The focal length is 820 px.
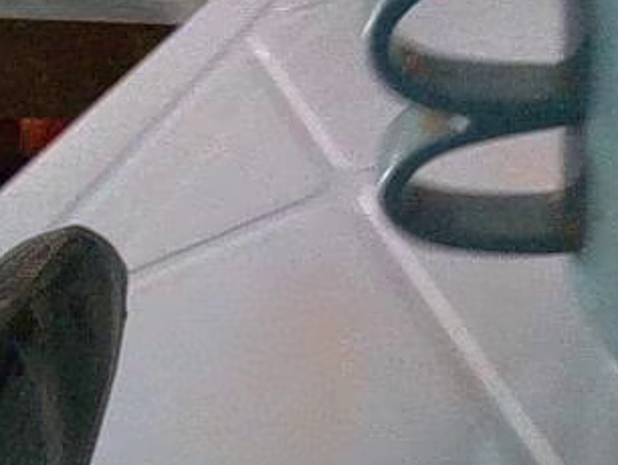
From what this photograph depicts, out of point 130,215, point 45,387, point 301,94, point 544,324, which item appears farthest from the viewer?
point 301,94

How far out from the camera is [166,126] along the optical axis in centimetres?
24.6

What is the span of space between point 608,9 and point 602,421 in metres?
0.074

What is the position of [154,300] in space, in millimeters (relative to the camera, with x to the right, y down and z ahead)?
(-34, 15, 184)

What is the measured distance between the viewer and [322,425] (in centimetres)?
15.1

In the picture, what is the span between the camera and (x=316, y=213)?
0.201 m

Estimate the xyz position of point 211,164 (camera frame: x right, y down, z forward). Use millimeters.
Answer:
(-27, -19, 225)

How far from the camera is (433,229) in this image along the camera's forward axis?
15.5 centimetres

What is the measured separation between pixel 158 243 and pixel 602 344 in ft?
0.345

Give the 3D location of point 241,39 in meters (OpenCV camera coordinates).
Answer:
(-0.024, -0.068, 0.287)

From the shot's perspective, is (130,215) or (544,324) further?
(130,215)

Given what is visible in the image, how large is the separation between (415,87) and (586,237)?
39 millimetres

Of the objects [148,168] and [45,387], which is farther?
[148,168]

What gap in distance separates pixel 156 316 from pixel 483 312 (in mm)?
70

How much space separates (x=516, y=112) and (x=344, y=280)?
65 mm

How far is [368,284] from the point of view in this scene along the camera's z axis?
0.585 ft

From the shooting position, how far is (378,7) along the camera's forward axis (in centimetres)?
12.3

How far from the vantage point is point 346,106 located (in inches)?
9.43

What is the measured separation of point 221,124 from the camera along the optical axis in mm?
243

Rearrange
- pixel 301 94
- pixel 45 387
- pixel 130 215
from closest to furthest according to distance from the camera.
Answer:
pixel 45 387, pixel 130 215, pixel 301 94

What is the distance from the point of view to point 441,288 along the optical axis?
17.3 cm

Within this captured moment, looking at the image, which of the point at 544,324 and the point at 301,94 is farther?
the point at 301,94

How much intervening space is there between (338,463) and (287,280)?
0.166 ft
